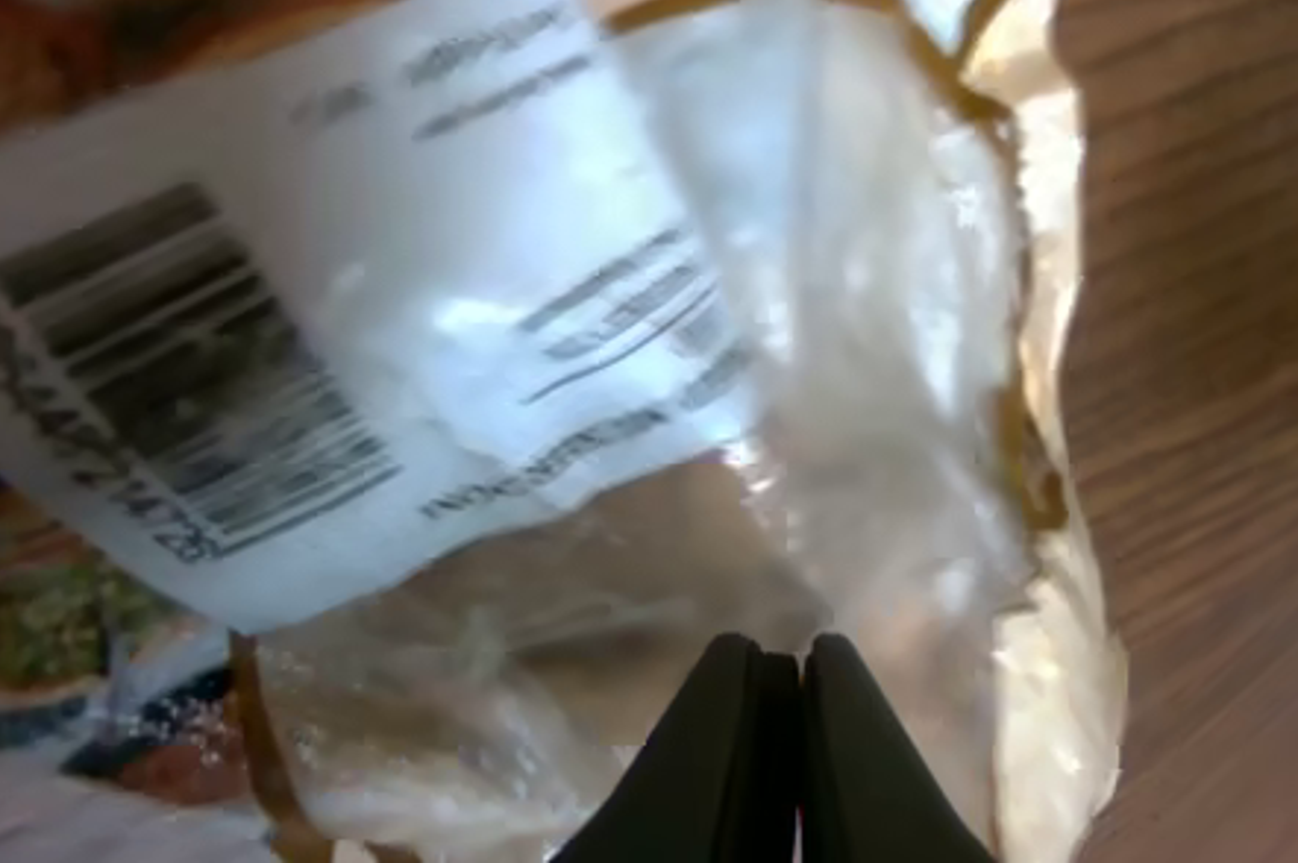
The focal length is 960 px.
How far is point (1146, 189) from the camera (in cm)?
16.6
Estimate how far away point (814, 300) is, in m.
0.124
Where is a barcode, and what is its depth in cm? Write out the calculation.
Pixel: (145, 300)
Edge pixels: (88, 226), (303, 520)
Size in pixels = √((303 - 88)² + (520 - 226)²) = 364 px
Physical size ≈ 3.2 cm
Depth = focal length × physical size / size in pixels = 960 × 3.2 / 364 = 8.4 cm
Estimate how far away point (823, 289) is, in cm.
12.5
